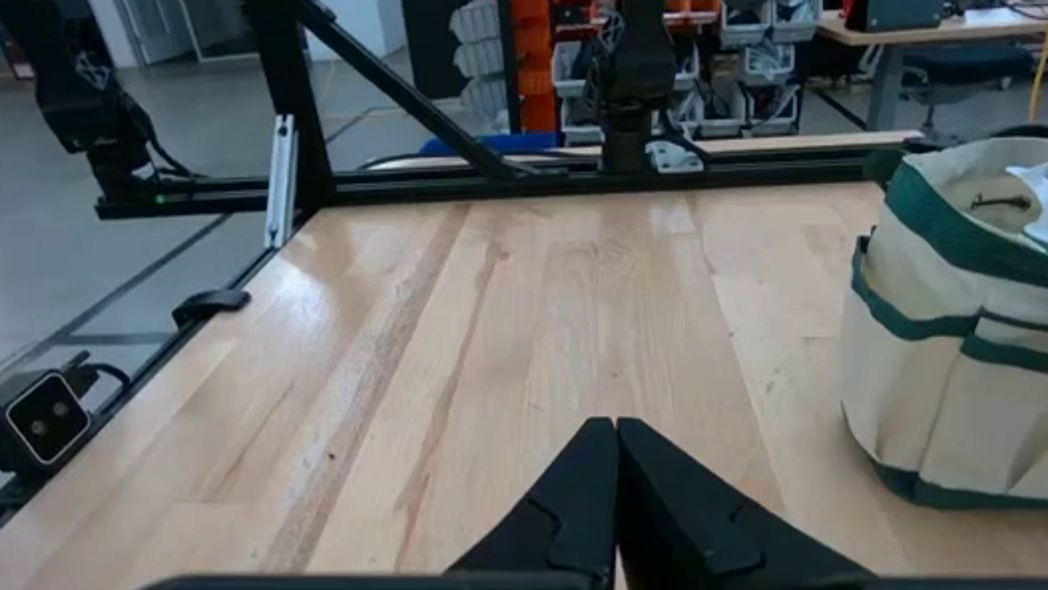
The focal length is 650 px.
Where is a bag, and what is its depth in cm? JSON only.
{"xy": [1011, 349], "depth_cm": 25.2}
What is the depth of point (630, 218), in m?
0.658
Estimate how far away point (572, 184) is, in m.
0.723
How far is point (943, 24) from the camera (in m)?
2.011
